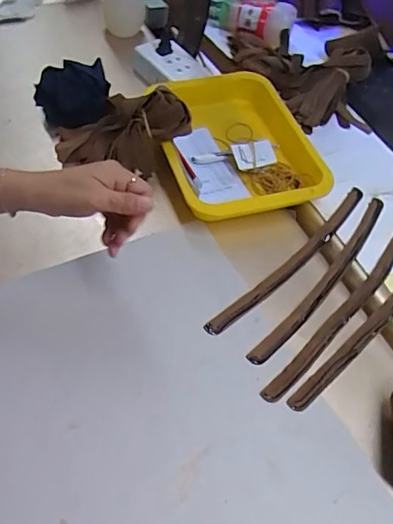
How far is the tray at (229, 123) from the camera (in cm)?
65.2
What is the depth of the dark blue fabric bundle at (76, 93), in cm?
69.4
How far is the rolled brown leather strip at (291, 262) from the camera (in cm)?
57.9
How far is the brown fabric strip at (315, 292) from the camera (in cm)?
56.4
